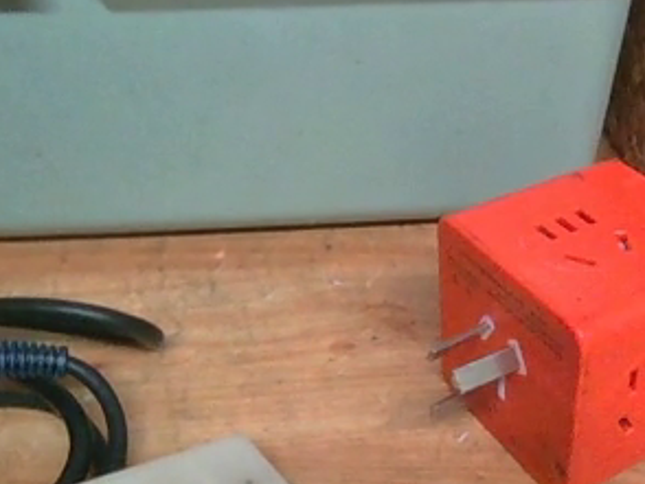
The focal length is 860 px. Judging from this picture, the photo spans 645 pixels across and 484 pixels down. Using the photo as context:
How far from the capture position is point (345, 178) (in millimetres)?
305

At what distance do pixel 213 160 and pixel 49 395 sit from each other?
9.6 centimetres

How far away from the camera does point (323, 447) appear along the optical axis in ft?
0.773

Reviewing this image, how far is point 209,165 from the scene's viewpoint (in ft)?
1.001

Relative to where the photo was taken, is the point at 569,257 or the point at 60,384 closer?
the point at 569,257

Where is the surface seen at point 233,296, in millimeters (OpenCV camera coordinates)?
(-29, 19, 298)

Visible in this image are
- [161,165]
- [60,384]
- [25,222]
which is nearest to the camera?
[60,384]

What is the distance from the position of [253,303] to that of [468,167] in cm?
8.7

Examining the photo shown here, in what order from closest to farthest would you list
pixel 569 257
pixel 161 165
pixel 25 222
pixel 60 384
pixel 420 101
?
pixel 569 257 < pixel 60 384 < pixel 420 101 < pixel 161 165 < pixel 25 222

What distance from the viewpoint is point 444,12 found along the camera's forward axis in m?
0.262

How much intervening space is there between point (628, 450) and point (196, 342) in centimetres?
13.9

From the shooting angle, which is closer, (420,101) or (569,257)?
(569,257)

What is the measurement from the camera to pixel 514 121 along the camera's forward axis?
0.937 feet

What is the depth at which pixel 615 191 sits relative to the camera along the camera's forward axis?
220 millimetres

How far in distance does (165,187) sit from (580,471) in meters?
0.178

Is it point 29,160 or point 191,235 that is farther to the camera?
point 191,235

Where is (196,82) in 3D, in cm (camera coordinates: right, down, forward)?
(-3.8, -5.0, 28.5)

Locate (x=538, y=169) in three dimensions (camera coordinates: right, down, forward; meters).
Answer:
(0.076, -0.026, 0.298)

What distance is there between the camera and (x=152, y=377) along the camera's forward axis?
0.881 feet

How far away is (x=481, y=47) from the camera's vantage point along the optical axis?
0.269m

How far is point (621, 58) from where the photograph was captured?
331 millimetres

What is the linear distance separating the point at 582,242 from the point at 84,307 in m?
0.152

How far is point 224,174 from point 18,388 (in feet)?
0.313
